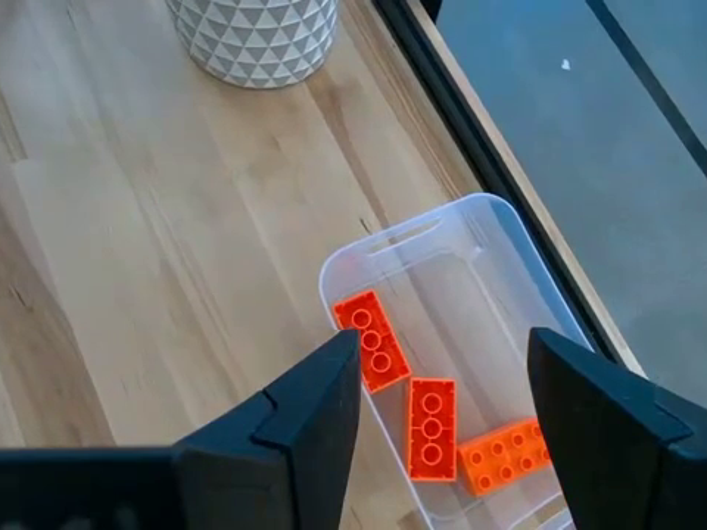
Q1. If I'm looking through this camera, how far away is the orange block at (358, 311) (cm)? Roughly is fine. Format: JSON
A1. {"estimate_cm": 34}

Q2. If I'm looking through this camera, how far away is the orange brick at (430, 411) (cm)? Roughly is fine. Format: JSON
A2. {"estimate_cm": 33}

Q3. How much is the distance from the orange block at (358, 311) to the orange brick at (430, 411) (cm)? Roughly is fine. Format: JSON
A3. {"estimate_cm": 9}

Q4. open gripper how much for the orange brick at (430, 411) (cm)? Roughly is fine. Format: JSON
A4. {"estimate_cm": 3}

